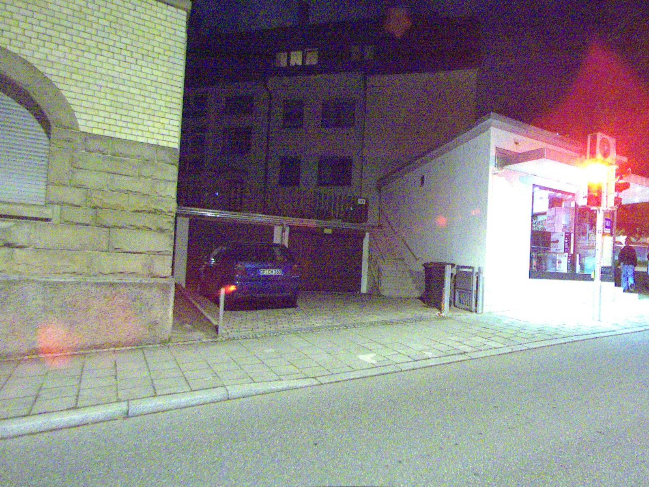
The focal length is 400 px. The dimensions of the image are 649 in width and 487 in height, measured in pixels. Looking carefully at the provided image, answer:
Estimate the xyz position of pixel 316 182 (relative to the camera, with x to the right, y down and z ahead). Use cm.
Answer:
(-34, -277, 1897)

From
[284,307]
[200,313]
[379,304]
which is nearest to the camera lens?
[200,313]

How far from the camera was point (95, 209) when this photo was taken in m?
5.40

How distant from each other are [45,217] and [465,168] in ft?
27.4

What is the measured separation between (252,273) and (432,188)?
6053 millimetres

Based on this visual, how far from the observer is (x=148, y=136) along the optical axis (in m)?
5.69

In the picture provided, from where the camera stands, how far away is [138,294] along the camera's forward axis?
5.55 meters

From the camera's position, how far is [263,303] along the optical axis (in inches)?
353

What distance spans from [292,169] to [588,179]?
17.0 m

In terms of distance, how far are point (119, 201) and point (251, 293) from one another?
3344 millimetres

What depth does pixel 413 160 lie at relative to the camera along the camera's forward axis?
12926 millimetres

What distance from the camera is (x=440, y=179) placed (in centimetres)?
1093

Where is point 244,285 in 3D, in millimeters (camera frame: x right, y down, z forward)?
(-1569, 797, 8081)

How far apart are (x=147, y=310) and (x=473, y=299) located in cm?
662

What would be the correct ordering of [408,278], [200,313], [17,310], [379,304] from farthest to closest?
1. [408,278]
2. [379,304]
3. [200,313]
4. [17,310]

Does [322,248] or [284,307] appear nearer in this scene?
[284,307]

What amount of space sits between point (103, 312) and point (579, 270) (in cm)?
1089

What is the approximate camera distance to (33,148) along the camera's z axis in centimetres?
531

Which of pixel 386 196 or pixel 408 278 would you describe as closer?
pixel 408 278

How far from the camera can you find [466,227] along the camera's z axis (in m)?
9.41

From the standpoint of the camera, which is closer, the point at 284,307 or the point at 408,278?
the point at 284,307

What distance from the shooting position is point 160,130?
228 inches

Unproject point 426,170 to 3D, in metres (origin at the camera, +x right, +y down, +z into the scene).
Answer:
(3.11, -2.12, 11.87)
